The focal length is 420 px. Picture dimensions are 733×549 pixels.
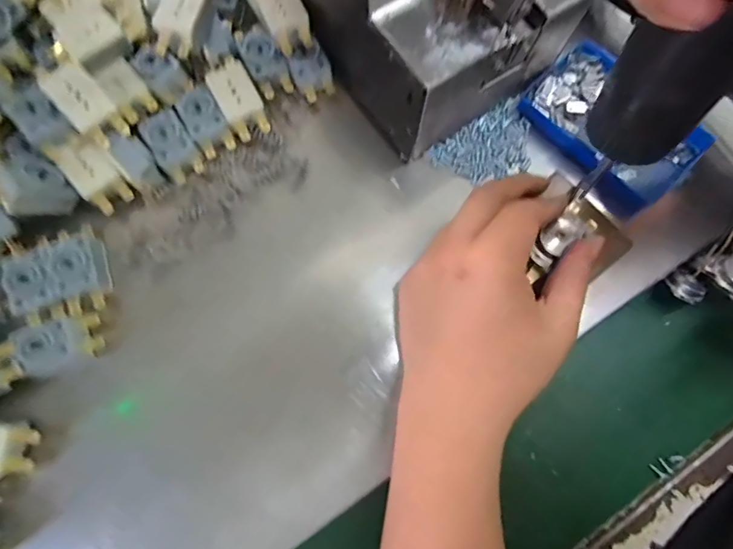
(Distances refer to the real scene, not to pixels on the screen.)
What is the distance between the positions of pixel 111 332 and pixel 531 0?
32.0 centimetres

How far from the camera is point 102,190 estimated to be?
0.276 m

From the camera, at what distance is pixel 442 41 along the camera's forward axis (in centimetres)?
22.6

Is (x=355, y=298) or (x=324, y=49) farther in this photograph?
(x=355, y=298)

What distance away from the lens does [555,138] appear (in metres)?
0.295

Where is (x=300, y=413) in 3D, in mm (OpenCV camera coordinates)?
(-61, 128, 389)

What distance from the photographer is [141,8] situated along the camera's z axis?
0.987 feet

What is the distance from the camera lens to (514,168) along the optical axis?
29.4 centimetres

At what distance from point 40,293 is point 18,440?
0.274ft

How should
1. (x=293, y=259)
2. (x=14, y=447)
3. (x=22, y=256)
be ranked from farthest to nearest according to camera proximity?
(x=293, y=259) → (x=22, y=256) → (x=14, y=447)

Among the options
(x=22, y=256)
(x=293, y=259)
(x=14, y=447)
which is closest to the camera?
(x=14, y=447)

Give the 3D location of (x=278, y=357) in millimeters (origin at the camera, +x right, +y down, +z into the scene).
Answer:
(-86, 81, 414)

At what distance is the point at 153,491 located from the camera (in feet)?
0.933

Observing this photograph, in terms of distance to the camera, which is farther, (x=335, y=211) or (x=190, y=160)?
(x=335, y=211)

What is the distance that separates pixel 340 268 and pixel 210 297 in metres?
0.136

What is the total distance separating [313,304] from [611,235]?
0.284 m

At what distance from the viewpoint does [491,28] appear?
0.748 feet

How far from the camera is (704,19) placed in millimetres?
103

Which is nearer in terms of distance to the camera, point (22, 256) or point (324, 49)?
point (22, 256)

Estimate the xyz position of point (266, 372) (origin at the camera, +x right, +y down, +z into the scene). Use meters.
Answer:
(-0.094, 0.092, 0.399)

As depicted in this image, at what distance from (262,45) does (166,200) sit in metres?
0.126

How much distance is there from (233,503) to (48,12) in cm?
36.0

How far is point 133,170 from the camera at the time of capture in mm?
268
